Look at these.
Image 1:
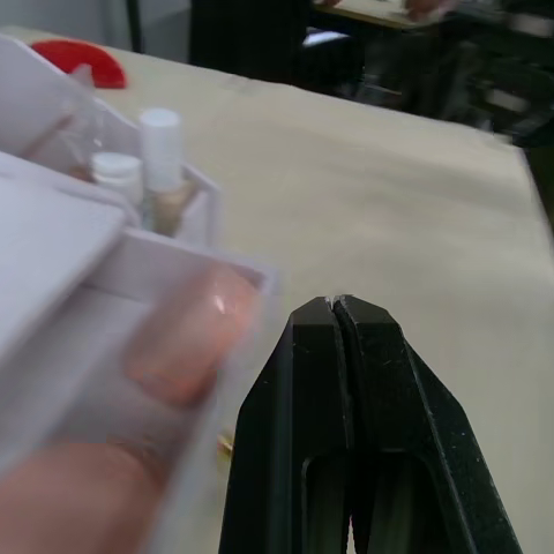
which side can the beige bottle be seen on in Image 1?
left
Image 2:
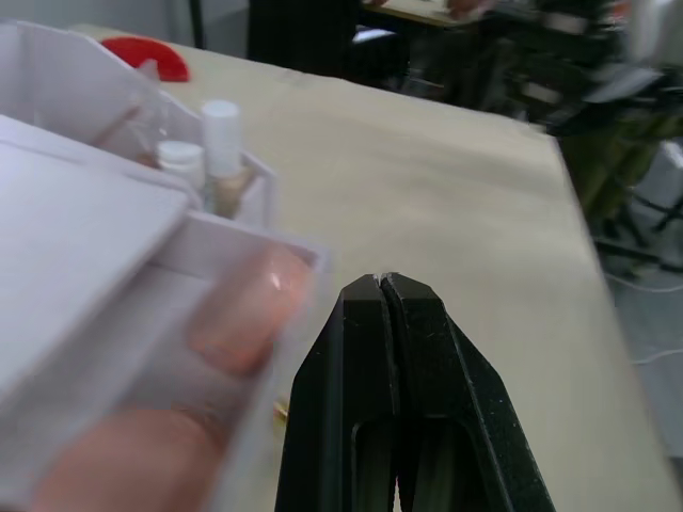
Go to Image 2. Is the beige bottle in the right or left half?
left
